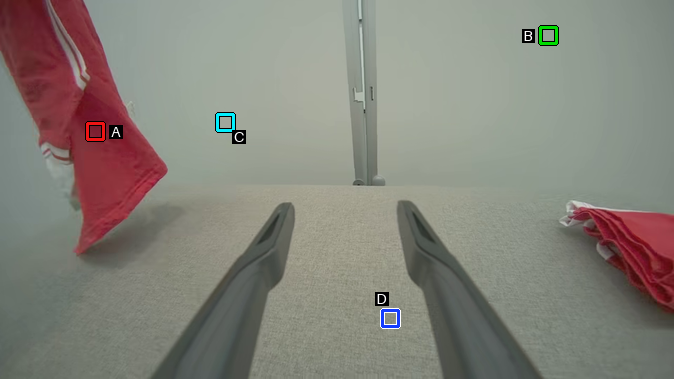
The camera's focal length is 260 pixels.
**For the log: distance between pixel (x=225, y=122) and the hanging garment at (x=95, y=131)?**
Approx. 516 mm.

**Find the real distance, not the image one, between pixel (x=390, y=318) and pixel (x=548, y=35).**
Approx. 700 mm.

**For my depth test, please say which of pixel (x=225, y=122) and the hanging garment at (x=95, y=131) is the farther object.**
Pixel (x=225, y=122).

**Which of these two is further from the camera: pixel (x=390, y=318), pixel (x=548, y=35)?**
Pixel (x=548, y=35).

